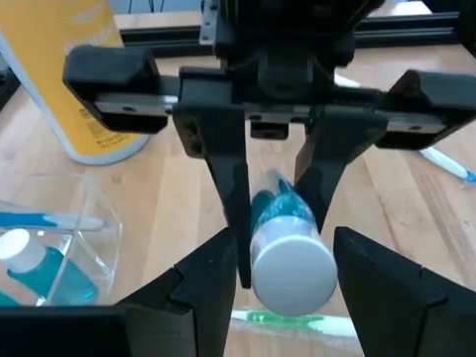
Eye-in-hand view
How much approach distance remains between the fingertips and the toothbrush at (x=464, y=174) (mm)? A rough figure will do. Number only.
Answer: 226
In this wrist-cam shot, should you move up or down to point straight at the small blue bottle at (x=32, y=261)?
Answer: down
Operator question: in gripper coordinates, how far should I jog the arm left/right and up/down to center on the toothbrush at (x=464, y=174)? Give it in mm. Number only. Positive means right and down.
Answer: [+213, +53]
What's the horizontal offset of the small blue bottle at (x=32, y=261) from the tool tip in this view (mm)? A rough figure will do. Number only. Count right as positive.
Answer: -157
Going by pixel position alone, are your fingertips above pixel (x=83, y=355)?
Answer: yes
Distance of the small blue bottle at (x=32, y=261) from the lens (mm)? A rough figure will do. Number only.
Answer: 209
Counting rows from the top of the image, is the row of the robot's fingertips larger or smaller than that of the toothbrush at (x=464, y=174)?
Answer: larger
